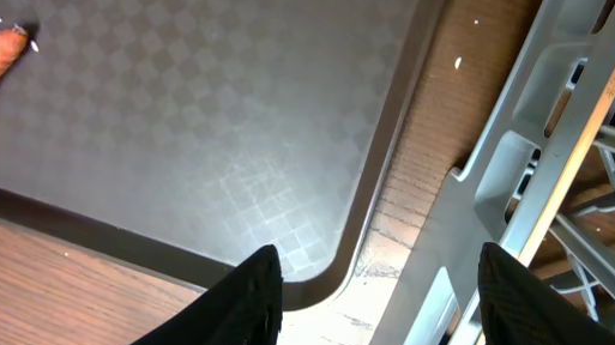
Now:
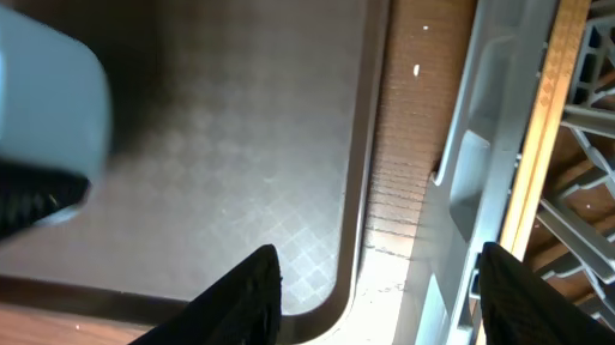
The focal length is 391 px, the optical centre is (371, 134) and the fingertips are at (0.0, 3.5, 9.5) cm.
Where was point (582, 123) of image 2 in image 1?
out of view
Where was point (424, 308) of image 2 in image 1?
[427, 298]
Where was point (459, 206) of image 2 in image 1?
[484, 205]
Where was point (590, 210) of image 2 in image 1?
[599, 233]
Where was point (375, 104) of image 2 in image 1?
[413, 89]
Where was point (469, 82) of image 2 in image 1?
[516, 83]
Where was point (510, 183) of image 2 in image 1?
[553, 190]
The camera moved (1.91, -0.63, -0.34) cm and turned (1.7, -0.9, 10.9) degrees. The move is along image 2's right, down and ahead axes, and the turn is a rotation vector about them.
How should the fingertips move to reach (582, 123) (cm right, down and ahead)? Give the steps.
Same point in image 1: out of view, so can't triangulate
Depth ≈ 18.6 cm
Right of the camera = (x - centre x) · depth / focal length = (582 - 371) · 18.6 / 391 = 10.0 cm
Down from the camera = (y - centre y) · depth / focal length = (123 - 134) · 18.6 / 391 = -0.5 cm
From the fingertips = (right, down, depth) - fingertips = (10.0, -0.5, 18.6) - (0.0, 3.5, 9.5) = (10.0, -4.0, 9.1) cm
Is that point where the fingertips would close? no
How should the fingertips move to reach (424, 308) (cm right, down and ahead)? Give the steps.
Same point in image 1: (427, 298)
Lens distortion: small
With the camera's turn undone = (427, 298) rotated by (-1.7, 0.9, -10.9) degrees = (466, 298)
Disparity in x = 466 - 424 = 42 px
Pixels from centre = 466 - 371 = 95 px
Depth = (focal length · move right - pixels from centre · move ahead) / disparity = (391 · 1.91 - 95 · (-0.34)) / 42 = (746.81 - (-32.3)) / 42 = 779.11 / 42 = 18.6 cm
Right of the camera = (x - centre x) · depth / focal length = (424 - 371) · 18.6 / 391 = 2.5 cm
Down from the camera = (y - centre y) · depth / focal length = (308 - 134) · 18.6 / 391 = 8.3 cm
From the fingertips = (right, down, depth) - fingertips = (2.5, 8.3, 18.6) - (0.0, 3.5, 9.5) = (2.5, 4.8, 9.1) cm
Is that point where the fingertips would close? no
